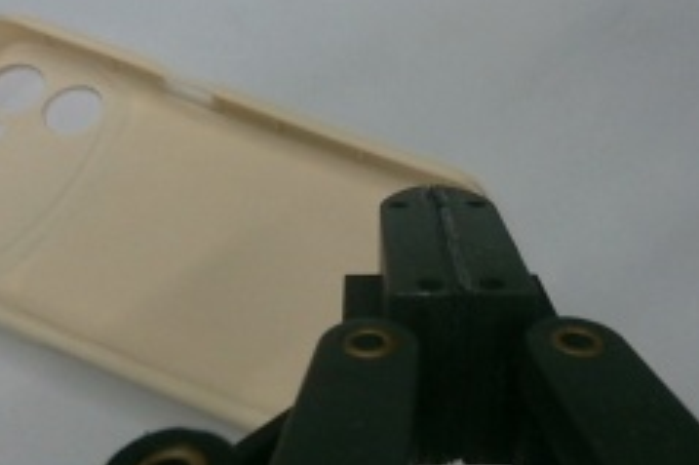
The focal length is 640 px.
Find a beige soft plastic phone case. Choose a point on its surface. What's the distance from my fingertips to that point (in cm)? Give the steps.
Where the fingertips would meet: at (432, 238), depth ≈ 11.4 cm
Beige soft plastic phone case: at (106, 203), depth ≈ 17.9 cm
Ahead = object depth - fingertip depth = 17.9 - 11.4 = 6.5 cm
Right of the fingertips ≈ -8.6 cm
Down from the fingertips ≈ -0.6 cm
Distance = sqrt(ahead^2 + right^2 + down^2) = sqrt(6.5^2 + (-8.6)^2 + (-0.6)^2) = 10.8 cm
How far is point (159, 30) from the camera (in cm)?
21.2
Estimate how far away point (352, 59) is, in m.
0.210
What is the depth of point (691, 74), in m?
0.215
